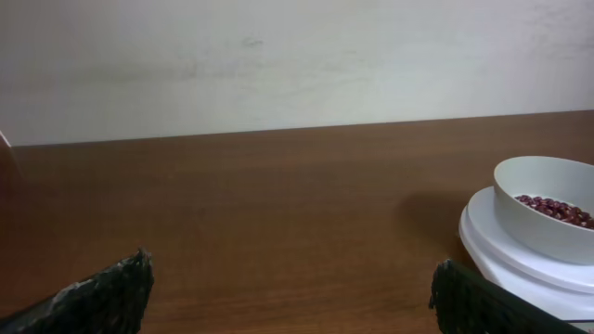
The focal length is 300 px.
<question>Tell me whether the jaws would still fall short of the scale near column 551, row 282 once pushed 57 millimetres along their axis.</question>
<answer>Yes</answer>
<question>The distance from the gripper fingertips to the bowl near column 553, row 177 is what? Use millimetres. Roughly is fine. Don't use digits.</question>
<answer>Three hundred fifty millimetres</answer>
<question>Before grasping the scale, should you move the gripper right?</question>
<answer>Yes</answer>
